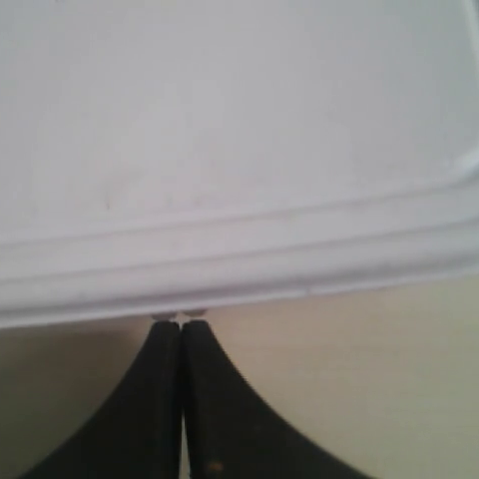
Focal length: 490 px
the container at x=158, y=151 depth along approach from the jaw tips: 2 inches.
